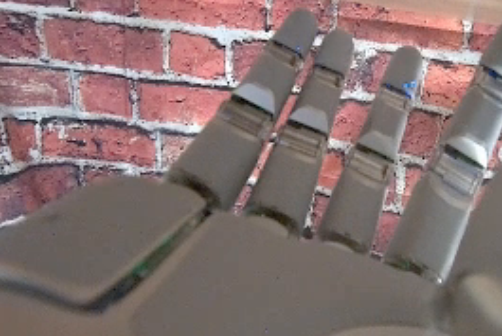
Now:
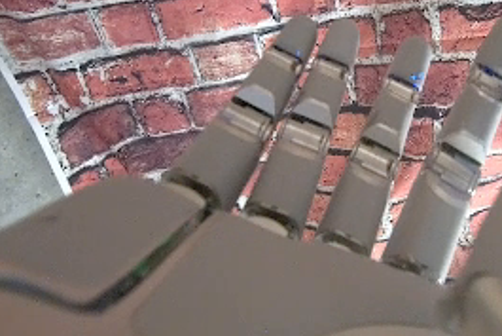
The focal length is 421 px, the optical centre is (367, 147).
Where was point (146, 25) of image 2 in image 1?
[122, 100]
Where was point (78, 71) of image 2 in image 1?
[38, 123]
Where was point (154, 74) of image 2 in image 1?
[115, 147]
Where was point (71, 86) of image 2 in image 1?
[24, 136]
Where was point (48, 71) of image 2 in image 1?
[4, 119]
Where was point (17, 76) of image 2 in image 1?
out of view
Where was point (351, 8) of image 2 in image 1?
hidden
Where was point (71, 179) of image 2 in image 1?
out of view
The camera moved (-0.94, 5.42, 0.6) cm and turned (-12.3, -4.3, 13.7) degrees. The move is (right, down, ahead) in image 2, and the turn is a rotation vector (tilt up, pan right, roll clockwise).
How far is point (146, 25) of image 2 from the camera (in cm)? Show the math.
Match in image 1: (122, 100)
Lens distortion: small, but non-square pixels can throw off triangulation
Depth by eye ≈ 65.5 cm
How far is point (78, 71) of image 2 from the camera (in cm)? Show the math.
Match in image 1: (38, 123)
Lens distortion: small, but non-square pixels can throw off triangulation
Depth by eye ≈ 68.9 cm
